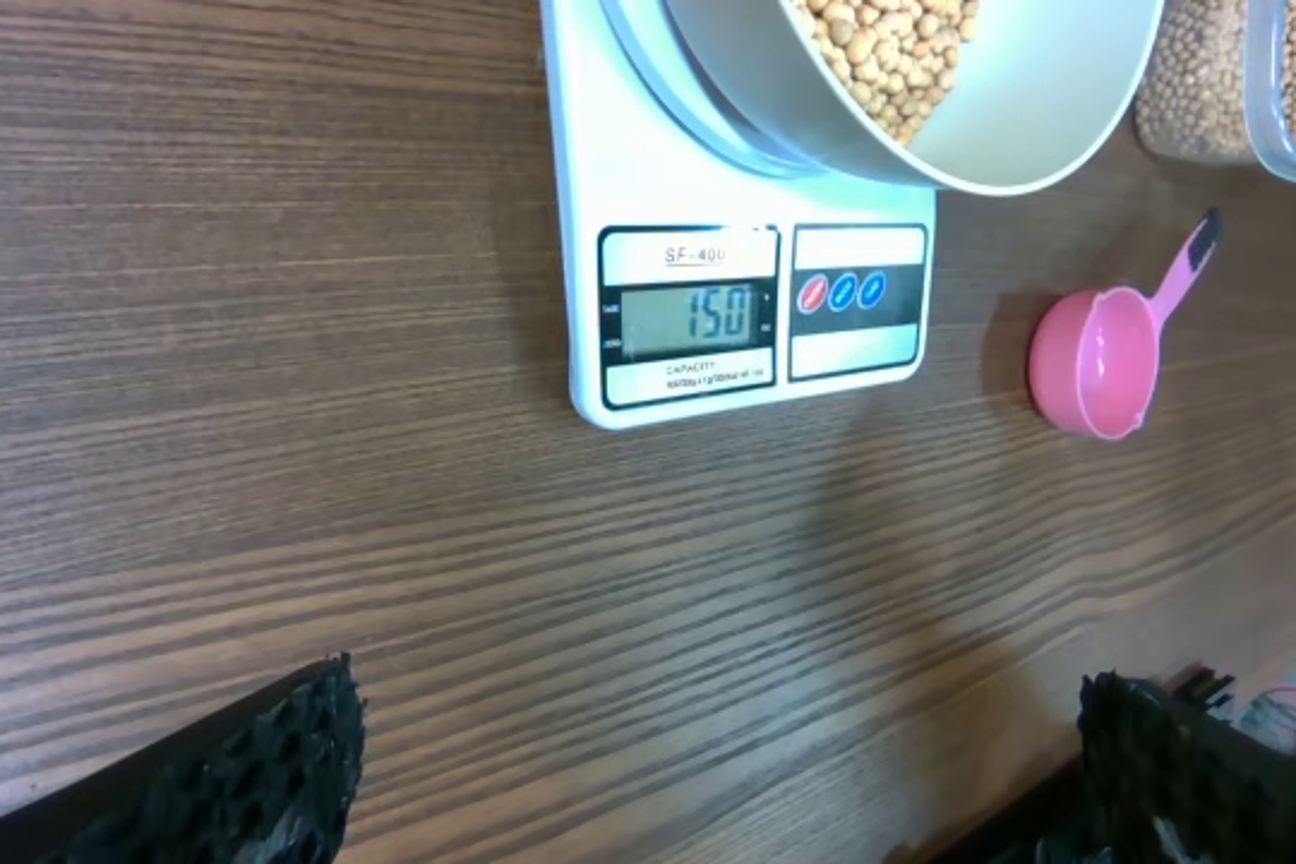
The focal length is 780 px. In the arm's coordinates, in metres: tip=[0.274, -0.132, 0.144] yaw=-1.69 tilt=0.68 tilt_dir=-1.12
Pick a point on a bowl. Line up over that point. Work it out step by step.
Bowl: at (1052, 68)
Where the gripper would land: (432, 498)
Error right in the picture ≈ 0.172 m
Error up in the picture ≈ 0.132 m
Picture right, in the arm's axes = (cos(yaw), sin(yaw)) = (cos(-1.69), sin(-1.69)) = (-0.119, -0.993)
Picture up, in the arm's axes = (-sin(yaw), cos(yaw)) = (0.993, -0.119)
Move = error right * picture right + error up * picture up = 0.172 * (-0.119, -0.993) + 0.132 * (0.993, -0.119) = (0.111, -0.187) m
New position = tip + move = (0.274, -0.132) + (0.111, -0.187) = (0.385, -0.319) m
Distance to move = sqrt(0.111^2 + (-0.187)^2) = 0.217 m
Lined up before moving (within 0.02 m)? 0.217 >= 0.02, so no
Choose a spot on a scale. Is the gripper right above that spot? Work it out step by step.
Scale: at (747, 255)
Where the gripper would land: (432, 498)
Error right in the picture ≈ 0.096 m
Error up in the picture ≈ 0.074 m
Picture right, in the arm's axes = (cos(yaw), sin(yaw)) = (cos(-1.69), sin(-1.69)) = (-0.119, -0.993)
Picture up, in the arm's axes = (-sin(yaw), cos(yaw)) = (0.993, -0.119)
Move = error right * picture right + error up * picture up = 0.096 * (-0.119, -0.993) + 0.074 * (0.993, -0.119) = (0.062, -0.104) m
New position = tip + move = (0.274, -0.132) + (0.062, -0.104) = (0.336, -0.236) m
Distance to move = sqrt(0.062^2 + (-0.104)^2) = 0.121 m
Lined up (within 0.02 m)? 0.121 >= 0.02, so no
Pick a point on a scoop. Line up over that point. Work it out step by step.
Scoop: at (1093, 361)
Where the gripper would land: (432, 498)
Error right in the picture ≈ 0.316 m
Error up in the picture ≈ 0.039 m
Picture right, in the arm's axes = (cos(yaw), sin(yaw)) = (cos(-1.69), sin(-1.69)) = (-0.119, -0.993)
Picture up, in the arm's axes = (-sin(yaw), cos(yaw)) = (0.993, -0.119)
Move = error right * picture right + error up * picture up = 0.316 * (-0.119, -0.993) + 0.039 * (0.993, -0.119) = (0.001, -0.318) m
New position = tip + move = (0.274, -0.132) + (0.001, -0.318) = (0.275, -0.450) m
Distance to move = sqrt(0.001^2 + (-0.318)^2) = 0.318 m
Lined up before moving (within 0.02 m)? 0.318 >= 0.02, so no
